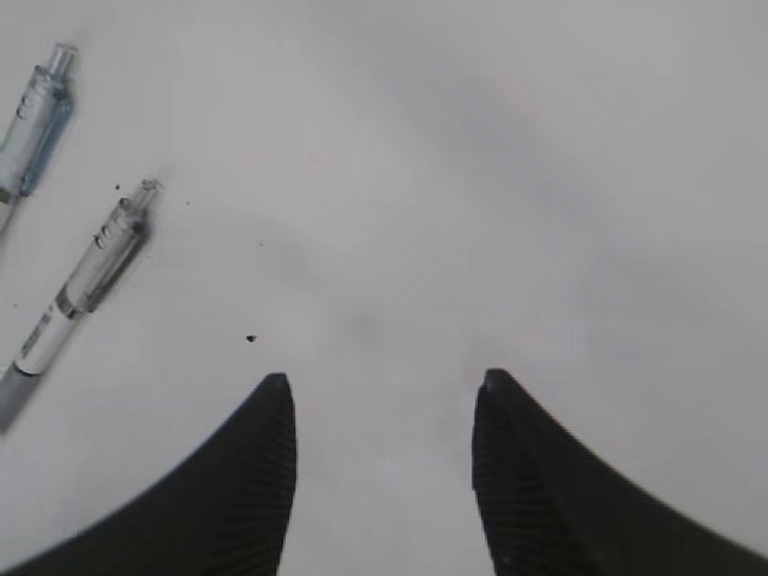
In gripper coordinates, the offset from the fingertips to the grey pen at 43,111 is 5 inches to the left, 1 inch up and 5 inches forward.
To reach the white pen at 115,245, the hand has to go left.
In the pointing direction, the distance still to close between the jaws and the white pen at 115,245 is 4 inches.
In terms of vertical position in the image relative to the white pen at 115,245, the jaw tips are further down.
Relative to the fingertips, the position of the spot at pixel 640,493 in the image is lower.
